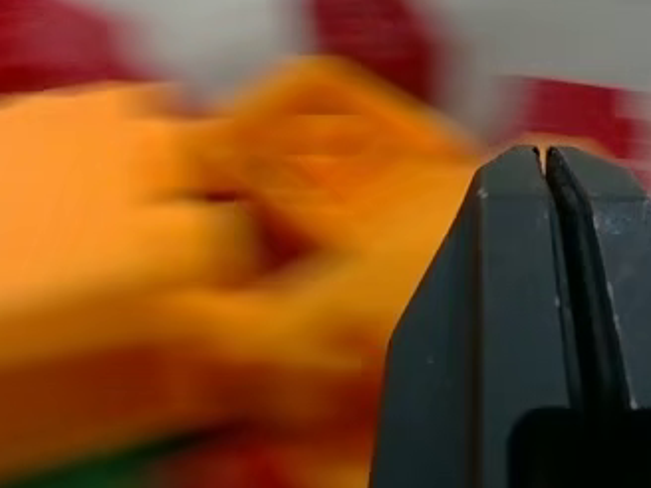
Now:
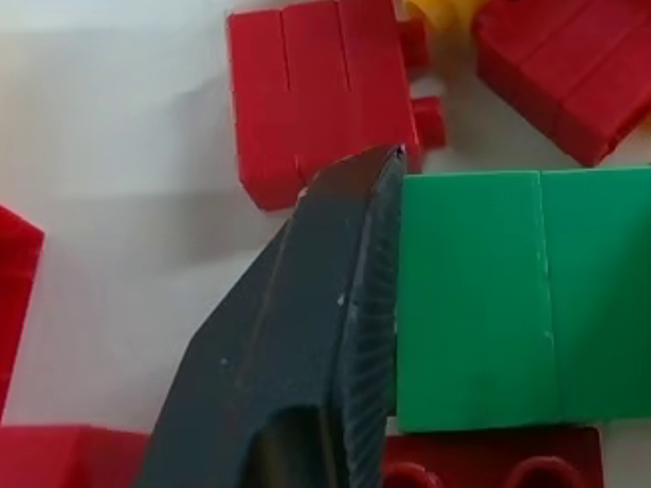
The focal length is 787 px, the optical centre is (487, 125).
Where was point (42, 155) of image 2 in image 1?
out of view
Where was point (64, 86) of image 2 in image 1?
out of view
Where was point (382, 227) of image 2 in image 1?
on the gripper
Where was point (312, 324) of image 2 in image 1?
on the gripper
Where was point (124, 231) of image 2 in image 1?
out of view
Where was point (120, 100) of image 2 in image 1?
out of view
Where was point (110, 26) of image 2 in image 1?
out of view
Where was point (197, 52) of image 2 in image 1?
out of view
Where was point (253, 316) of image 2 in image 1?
on the gripper
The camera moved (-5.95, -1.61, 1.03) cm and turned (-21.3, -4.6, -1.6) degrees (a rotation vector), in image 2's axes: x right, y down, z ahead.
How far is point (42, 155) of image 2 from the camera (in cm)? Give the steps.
Same point in image 1: out of view, so can't triangulate
Estimated depth ≈ 13.5 cm
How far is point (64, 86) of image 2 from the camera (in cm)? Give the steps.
Same point in image 1: out of view, so can't triangulate
Estimated depth ≈ 14.1 cm
